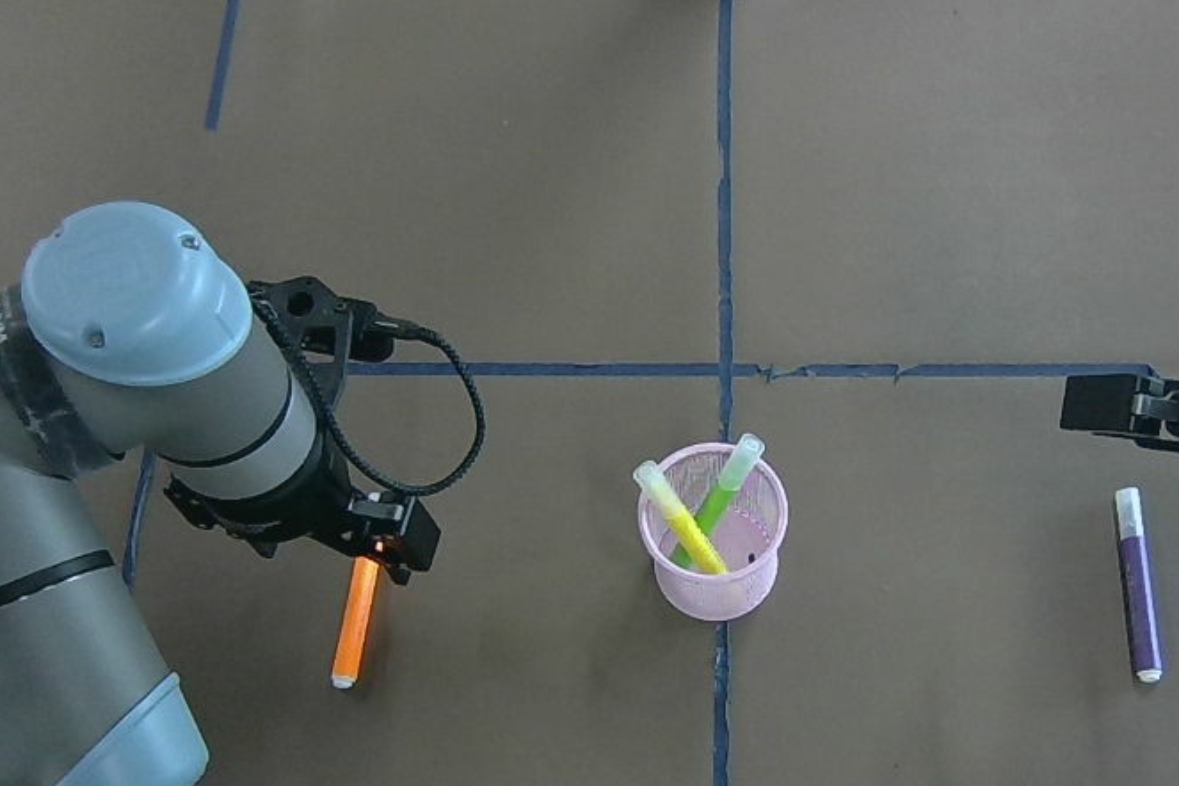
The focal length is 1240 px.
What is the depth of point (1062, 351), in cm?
90.2
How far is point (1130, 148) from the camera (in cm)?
97.3
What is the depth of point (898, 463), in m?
0.869
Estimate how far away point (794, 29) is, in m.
1.011
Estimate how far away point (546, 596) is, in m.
0.837
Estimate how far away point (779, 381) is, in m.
0.895
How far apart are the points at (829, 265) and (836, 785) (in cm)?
38.4
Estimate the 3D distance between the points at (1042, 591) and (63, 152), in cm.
81.0
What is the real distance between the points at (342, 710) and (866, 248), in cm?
49.9
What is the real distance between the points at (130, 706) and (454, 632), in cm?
31.4
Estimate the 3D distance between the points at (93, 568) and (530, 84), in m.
0.590
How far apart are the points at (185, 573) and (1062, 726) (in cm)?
59.3
